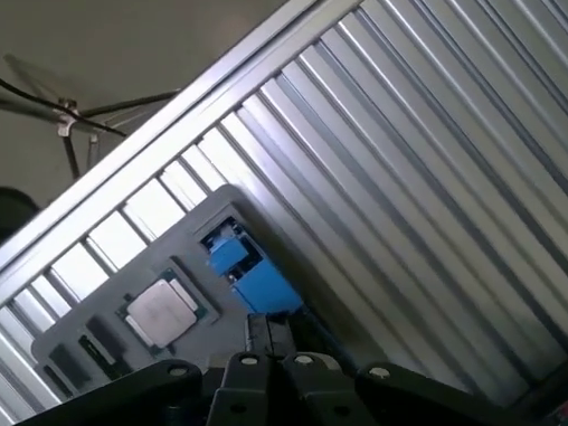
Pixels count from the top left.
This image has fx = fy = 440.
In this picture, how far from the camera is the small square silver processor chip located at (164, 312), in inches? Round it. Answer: ~13in.
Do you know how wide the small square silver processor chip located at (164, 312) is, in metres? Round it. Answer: ~0.05m.
